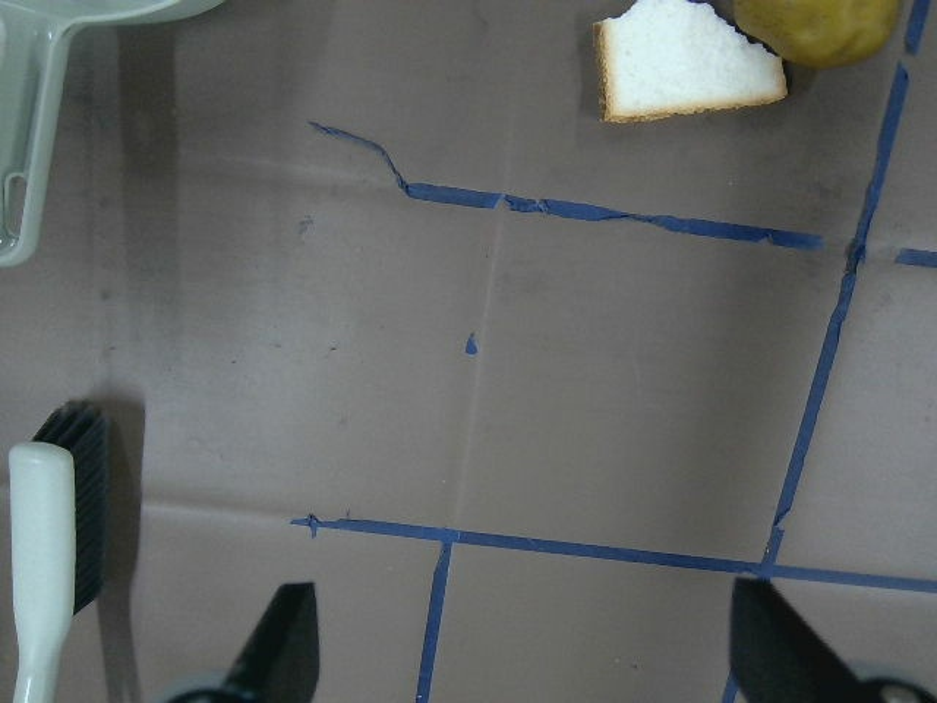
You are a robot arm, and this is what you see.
Would panning the wrist camera slightly right bring the dustpan nearer the image centre?
no
From the camera's view, which way should the gripper move to reach the dustpan: left or right?
left
